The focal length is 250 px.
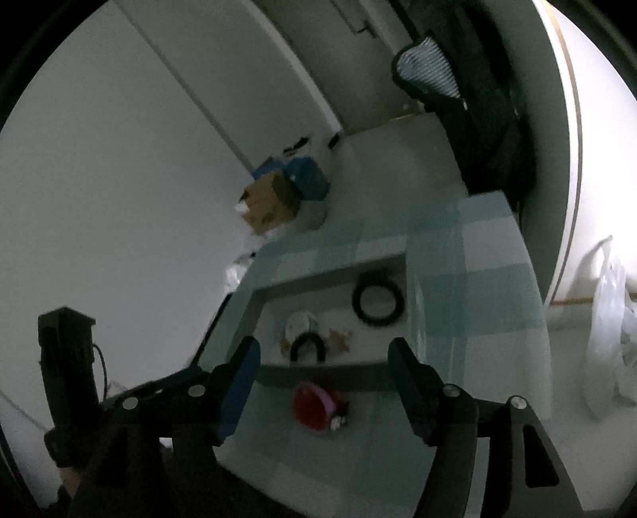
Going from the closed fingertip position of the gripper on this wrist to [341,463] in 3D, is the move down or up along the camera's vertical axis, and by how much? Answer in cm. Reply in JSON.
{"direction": "down", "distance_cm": 11.5}

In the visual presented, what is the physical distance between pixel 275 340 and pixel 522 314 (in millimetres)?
264

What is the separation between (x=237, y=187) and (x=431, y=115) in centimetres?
177.8

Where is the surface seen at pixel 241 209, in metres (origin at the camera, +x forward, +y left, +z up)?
(1.158, 0.420, 0.337)

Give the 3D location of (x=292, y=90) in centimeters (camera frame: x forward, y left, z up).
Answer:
(169.0, 28.7, 162.4)

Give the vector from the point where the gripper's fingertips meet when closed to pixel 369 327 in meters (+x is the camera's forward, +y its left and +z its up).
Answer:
(0.107, -0.042, -0.014)

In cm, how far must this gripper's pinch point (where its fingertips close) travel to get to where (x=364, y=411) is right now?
9.8

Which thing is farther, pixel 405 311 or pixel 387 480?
pixel 405 311

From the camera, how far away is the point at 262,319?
27.9cm

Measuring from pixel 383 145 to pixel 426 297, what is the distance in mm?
1792

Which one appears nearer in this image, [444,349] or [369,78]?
[444,349]

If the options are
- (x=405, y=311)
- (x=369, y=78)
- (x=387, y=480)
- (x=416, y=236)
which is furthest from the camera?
(x=369, y=78)

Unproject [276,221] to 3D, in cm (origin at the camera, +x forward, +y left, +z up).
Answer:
(120.2, 24.7, 27.6)

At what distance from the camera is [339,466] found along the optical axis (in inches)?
6.11

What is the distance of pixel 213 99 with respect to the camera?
107.2cm

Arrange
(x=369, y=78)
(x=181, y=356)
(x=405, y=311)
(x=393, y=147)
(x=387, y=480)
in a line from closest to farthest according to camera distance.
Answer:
(x=387, y=480) < (x=405, y=311) < (x=181, y=356) < (x=393, y=147) < (x=369, y=78)

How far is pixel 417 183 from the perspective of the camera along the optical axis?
1108mm

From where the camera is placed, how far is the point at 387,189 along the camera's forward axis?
119.8 centimetres

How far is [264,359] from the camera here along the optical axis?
0.896 feet

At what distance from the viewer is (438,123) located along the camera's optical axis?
152.0cm

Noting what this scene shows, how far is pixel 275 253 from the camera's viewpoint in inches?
17.17

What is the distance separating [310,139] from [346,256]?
4.434 feet

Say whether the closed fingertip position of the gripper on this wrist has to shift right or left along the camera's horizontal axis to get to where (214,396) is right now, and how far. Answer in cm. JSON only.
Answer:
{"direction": "left", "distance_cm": 3.8}

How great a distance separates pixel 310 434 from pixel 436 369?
0.407 ft

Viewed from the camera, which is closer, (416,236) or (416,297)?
(416,297)

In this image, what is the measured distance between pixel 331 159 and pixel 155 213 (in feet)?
3.92

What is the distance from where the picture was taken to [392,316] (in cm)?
22.0
